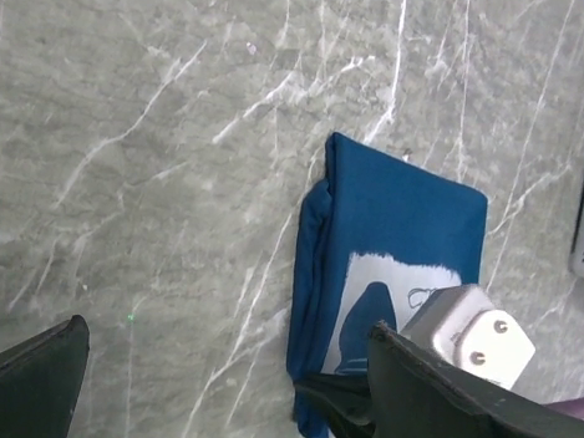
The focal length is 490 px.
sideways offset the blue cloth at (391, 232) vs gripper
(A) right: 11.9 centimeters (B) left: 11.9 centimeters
(A)

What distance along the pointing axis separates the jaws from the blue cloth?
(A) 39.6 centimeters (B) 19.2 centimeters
(B)

